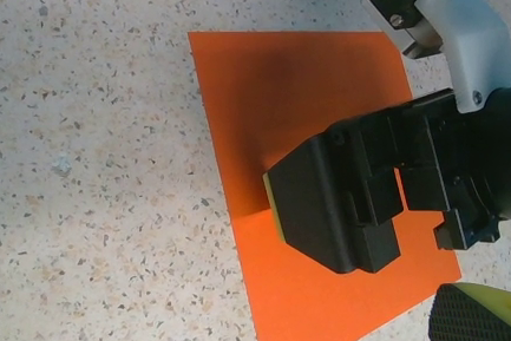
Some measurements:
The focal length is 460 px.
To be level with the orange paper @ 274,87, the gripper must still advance 0.190m.
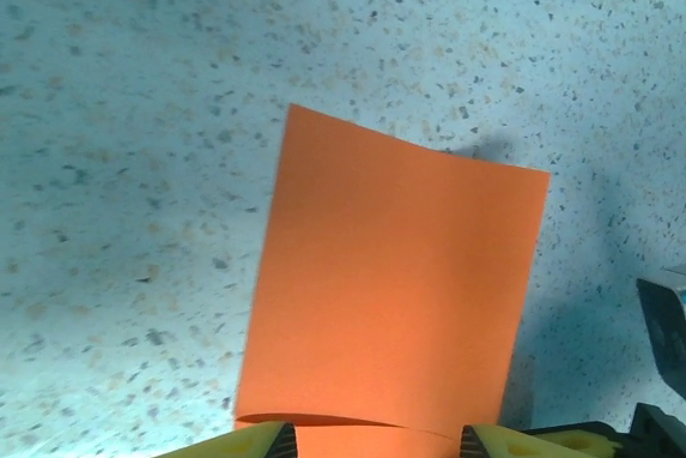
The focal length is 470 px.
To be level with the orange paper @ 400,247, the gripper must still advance 0.080m.
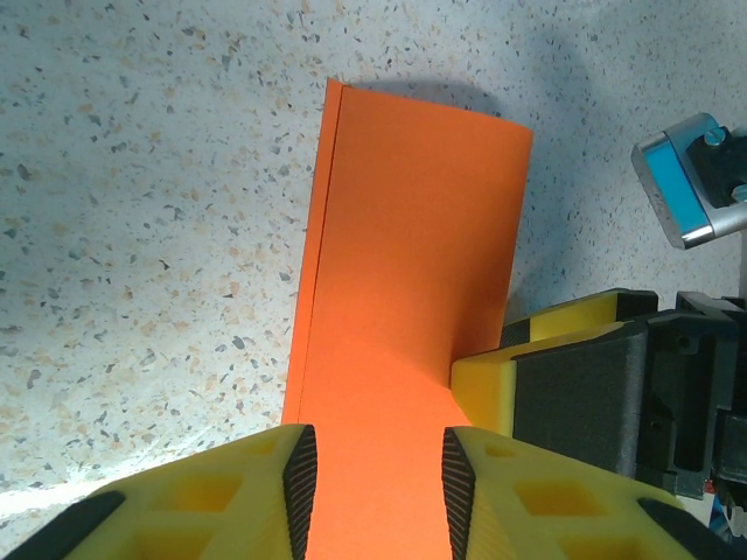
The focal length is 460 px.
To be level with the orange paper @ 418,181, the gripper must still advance 0.096m.
